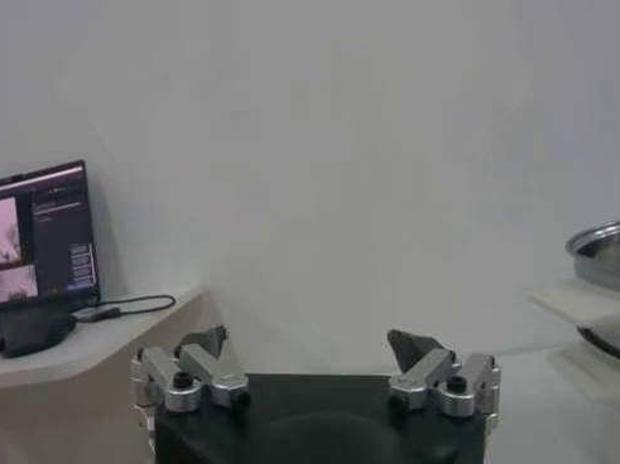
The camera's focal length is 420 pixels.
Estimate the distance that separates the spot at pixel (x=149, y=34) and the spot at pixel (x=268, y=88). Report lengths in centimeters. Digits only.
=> 24.9
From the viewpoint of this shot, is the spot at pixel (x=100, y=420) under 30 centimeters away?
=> no
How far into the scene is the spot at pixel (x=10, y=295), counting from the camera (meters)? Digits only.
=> 0.749
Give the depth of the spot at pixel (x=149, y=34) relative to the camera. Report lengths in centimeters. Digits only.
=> 73.8
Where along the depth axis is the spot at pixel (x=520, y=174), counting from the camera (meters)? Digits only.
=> 0.652
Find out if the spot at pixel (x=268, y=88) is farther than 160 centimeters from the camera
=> no
